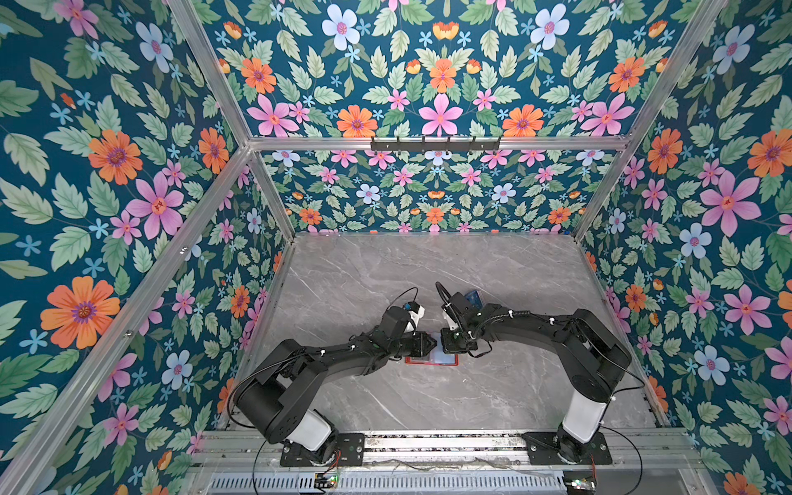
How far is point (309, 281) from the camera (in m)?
1.094
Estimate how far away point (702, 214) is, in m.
0.726
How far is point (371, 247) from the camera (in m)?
1.202
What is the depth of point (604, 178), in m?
1.054
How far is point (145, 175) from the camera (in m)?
0.625
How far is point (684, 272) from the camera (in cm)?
78.3
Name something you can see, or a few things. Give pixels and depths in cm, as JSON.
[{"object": "aluminium front rail", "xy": [212, 454], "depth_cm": 77.6}, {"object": "metal hook rail", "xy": [473, 146], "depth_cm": 93.2}]
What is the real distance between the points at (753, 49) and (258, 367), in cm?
112.7
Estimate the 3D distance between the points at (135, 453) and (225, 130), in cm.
81.5
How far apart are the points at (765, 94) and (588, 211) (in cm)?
58.4
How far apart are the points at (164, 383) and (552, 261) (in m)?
1.210
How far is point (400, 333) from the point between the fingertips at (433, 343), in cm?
18.7
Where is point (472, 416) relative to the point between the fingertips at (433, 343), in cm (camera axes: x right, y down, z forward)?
10.1, 17.8, -7.3
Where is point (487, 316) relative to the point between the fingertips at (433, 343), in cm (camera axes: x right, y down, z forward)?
11.1, -11.7, -20.6
